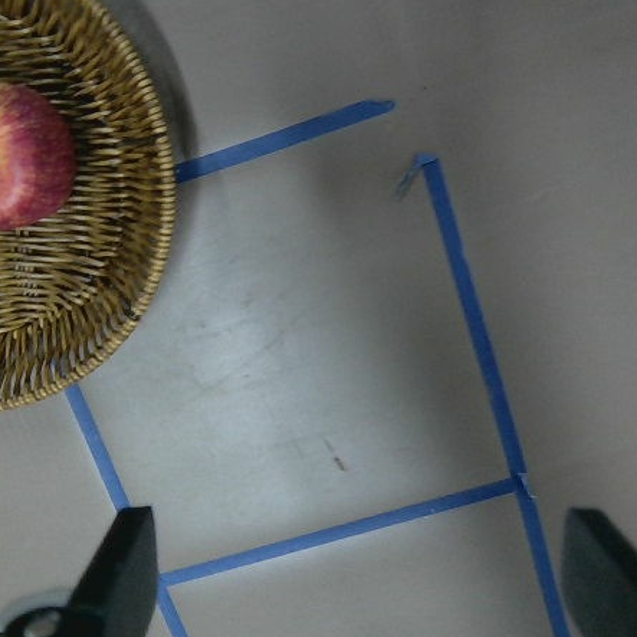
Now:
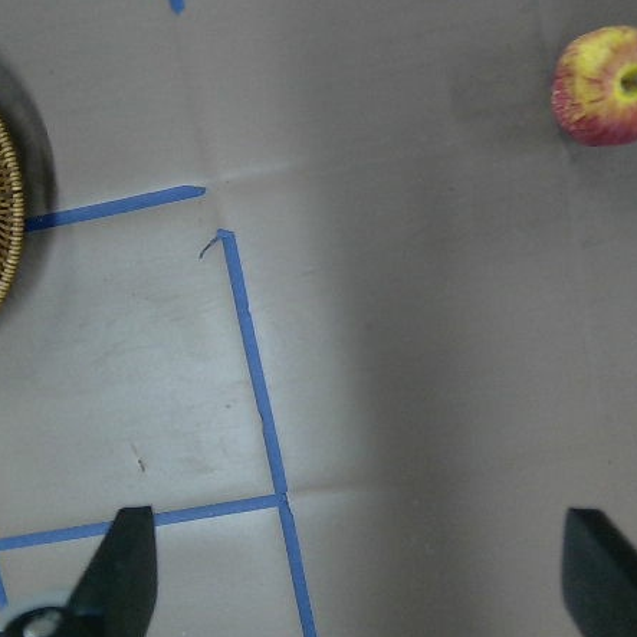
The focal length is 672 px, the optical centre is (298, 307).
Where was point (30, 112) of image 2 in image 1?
[147, 25]
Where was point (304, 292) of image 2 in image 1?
[535, 223]
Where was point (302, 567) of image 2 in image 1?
[547, 557]
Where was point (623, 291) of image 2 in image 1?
out of view
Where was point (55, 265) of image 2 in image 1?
[203, 228]
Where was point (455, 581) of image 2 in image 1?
out of view
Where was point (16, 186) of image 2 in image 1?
[159, 127]
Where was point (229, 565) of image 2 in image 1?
[457, 567]
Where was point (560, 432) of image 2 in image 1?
out of view
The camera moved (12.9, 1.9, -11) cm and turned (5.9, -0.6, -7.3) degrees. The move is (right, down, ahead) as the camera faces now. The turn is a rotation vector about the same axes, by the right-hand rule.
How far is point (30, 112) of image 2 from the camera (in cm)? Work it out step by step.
Match in image 1: (147, 25)
Lens distortion: small
With the camera's turn undone = (147, 25) rotated by (-5.9, 0.6, 7.3) degrees = (191, 88)
Shift in x = 191 − 30 = 161 px
Pixels from centre = 191 − 298 = -107 px
Depth = (focal length × move right − pixels from centre × move ahead) / shift = (672 × 12.9 − (-107) × (-11)) / 161 = (8668.8 − 1177) / 161 = 7491.8 / 161 = 46.5 cm
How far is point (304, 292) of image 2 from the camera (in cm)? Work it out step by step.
Match in image 1: (535, 223)
Lens distortion: small
With the camera's turn undone = (535, 223) rotated by (-5.9, 0.6, 7.3) degrees = (546, 323)
Shift in x = 546 − 304 = 242 px
Pixels from centre = 546 − 298 = 248 px
Depth = (focal length × move right − pixels from centre × move ahead) / shift = (672 × 12.9 − 248 × (-11)) / 242 = (8668.8 − (-2728)) / 242 = 11396.8 / 242 = 47.1 cm
